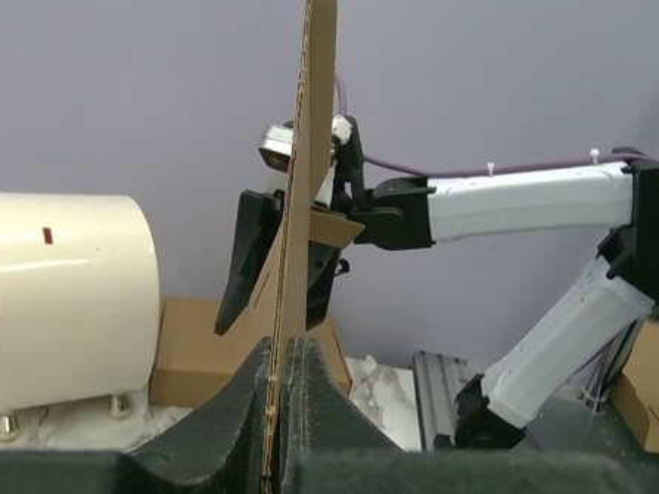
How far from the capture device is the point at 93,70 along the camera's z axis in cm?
83.2

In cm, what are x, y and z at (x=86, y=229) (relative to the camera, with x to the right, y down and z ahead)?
(-25.7, -1.8, 60.2)

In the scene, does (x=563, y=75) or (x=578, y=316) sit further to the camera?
(x=563, y=75)

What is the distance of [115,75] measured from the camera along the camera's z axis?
32.86 inches

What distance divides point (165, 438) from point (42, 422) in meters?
0.683

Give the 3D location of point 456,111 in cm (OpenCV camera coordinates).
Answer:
(17.7, -18.9, 82.5)

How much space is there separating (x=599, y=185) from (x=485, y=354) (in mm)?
515

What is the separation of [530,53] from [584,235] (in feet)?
0.932

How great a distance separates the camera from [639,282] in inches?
20.89

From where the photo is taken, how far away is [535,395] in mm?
611

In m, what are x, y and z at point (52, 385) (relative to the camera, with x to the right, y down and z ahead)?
(-0.295, 0.147, 0.596)

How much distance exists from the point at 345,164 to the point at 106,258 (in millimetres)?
266

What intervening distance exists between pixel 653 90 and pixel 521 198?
0.408m

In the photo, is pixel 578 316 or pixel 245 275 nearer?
pixel 245 275

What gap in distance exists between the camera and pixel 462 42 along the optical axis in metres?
0.790

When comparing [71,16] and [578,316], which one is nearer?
[578,316]

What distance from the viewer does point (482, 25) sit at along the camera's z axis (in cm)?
78.0

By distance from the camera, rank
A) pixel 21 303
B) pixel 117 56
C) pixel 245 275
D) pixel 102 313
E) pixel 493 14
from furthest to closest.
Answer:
1. pixel 117 56
2. pixel 493 14
3. pixel 102 313
4. pixel 21 303
5. pixel 245 275

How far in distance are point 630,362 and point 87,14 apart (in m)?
1.063

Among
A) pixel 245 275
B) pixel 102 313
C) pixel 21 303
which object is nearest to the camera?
pixel 245 275

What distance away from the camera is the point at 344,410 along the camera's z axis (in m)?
0.093

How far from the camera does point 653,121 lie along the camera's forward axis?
81.5 centimetres

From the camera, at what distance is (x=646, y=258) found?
518 millimetres
